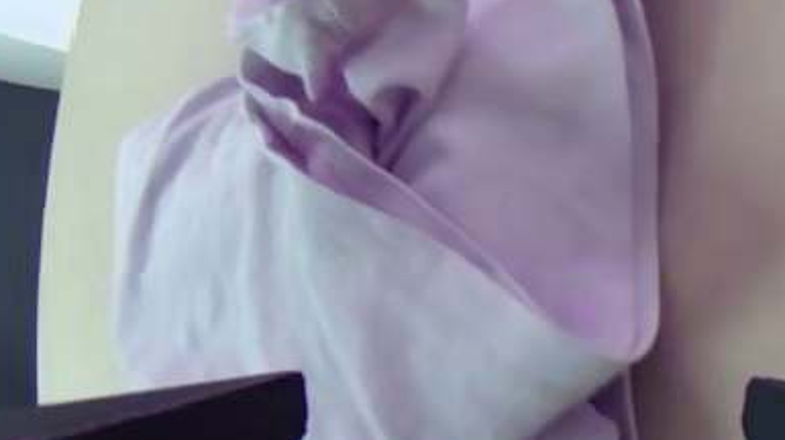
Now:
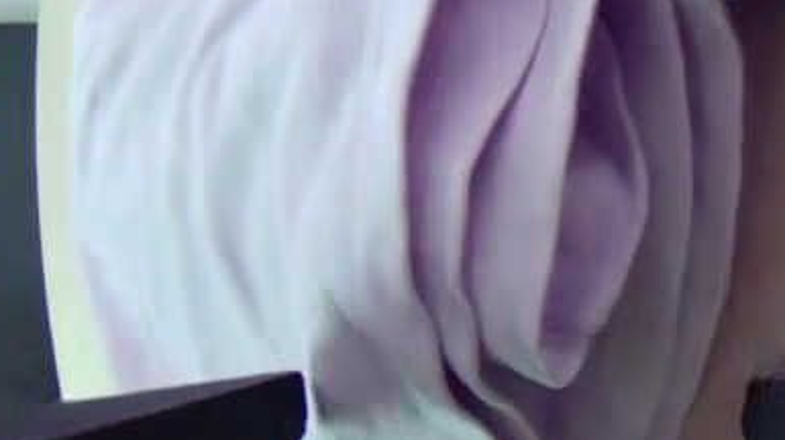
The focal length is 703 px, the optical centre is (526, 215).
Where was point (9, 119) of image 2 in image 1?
out of view
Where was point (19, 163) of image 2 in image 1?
[3, 223]
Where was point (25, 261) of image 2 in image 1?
out of view
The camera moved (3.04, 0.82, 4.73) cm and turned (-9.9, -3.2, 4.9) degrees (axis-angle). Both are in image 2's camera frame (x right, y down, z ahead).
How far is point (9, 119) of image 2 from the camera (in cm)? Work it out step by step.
In image 1: out of view, so can't triangulate
Depth by eye ≈ 133.0 cm
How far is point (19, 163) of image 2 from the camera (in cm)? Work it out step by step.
In image 1: (3, 223)
Lens distortion: too large to triangulate
Depth by eye ≈ 135.9 cm
